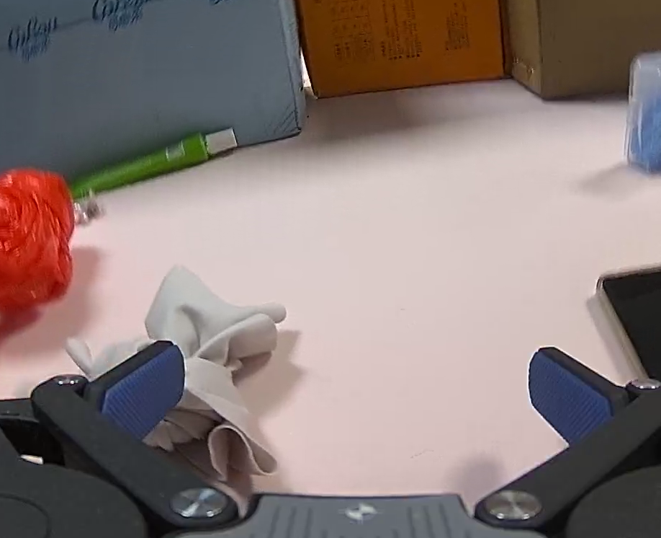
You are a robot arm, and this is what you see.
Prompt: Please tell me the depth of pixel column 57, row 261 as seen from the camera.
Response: Approximately 10.4 in

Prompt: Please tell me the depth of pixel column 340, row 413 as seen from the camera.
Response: Approximately 7.3 in

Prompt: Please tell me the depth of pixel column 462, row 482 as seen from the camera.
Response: Approximately 6.0 in

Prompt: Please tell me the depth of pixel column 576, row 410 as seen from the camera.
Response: Approximately 4.2 in

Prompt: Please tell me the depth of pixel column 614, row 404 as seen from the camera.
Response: Approximately 3.5 in

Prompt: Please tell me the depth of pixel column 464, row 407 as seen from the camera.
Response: Approximately 7.0 in

